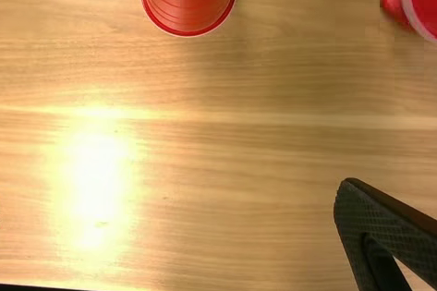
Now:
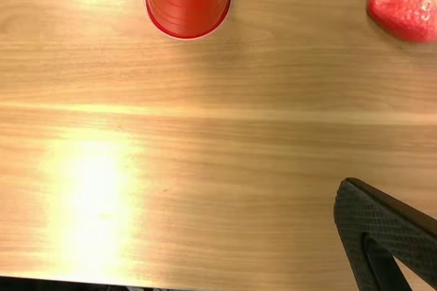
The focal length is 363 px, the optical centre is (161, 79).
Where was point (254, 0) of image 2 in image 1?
out of view
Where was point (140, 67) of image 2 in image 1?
[137, 68]
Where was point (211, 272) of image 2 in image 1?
[212, 280]
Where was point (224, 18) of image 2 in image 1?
[229, 13]
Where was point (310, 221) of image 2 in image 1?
[316, 229]
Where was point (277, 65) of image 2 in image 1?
[285, 64]
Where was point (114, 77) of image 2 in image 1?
[109, 78]
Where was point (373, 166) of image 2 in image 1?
[385, 173]
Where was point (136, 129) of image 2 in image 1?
[133, 134]
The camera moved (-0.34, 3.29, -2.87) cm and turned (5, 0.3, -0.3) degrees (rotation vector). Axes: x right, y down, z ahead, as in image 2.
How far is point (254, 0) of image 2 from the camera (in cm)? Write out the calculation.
Same point in image 1: out of view, so can't triangulate
Estimated depth ≈ 39.6 cm
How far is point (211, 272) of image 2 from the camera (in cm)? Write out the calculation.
Same point in image 1: (212, 280)
Lens distortion: small
Without the rotation = (212, 280) rotated by (-5, -0.3, 0.3) degrees = (212, 324)
Parallax in y = 324 − 272 = 52 px
Pixels from centre = 324 − 79 = 245 px
Depth = (focal length × move down − pixels from centre × move ahead) / parallax = (363 × 3.29 − 245 × (-2.87)) / 52 = (1194.27 − (-703.15)) / 52 = 1897.42 / 52 = 36.5 cm
